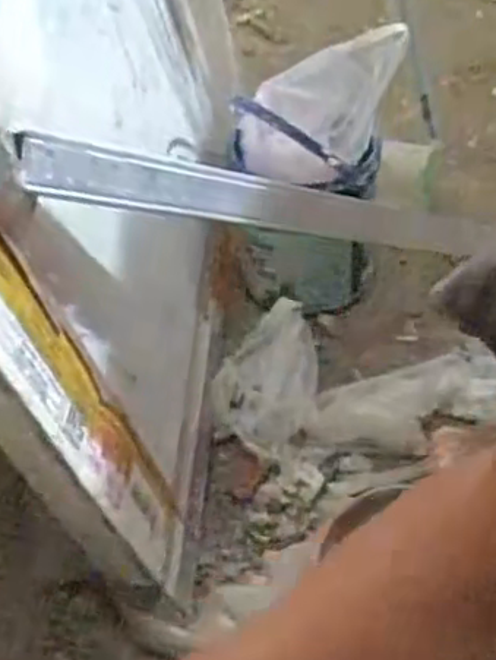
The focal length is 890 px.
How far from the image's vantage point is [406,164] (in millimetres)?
1015

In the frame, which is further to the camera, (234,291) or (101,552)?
(234,291)

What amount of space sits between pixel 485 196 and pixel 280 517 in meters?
0.502

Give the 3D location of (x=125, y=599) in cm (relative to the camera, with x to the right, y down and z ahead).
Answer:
(-9.7, 21.4, 70.3)

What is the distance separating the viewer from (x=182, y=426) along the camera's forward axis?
817mm

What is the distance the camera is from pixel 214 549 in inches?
30.32

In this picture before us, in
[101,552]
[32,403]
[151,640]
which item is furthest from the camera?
[151,640]

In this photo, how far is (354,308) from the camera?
0.968m

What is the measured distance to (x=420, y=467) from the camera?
31.98 inches

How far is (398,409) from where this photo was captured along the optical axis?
861mm

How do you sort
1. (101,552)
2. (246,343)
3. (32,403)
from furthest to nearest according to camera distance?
1. (246,343)
2. (101,552)
3. (32,403)

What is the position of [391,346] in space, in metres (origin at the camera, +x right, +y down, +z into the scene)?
(0.153, 0.018, 0.934)

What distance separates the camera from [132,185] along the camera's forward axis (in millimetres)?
551

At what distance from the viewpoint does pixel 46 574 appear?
68.1 centimetres

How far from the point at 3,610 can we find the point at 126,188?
0.349 m

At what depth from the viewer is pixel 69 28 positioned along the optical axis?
675 mm

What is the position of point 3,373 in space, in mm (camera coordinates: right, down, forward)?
(-135, 25, 498)

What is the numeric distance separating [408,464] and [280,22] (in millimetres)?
822

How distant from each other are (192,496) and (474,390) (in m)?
0.303

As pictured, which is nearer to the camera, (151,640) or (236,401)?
(151,640)

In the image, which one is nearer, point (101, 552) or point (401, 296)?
point (101, 552)

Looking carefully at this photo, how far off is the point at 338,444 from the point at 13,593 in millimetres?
320

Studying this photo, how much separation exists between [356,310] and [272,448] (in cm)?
20.5
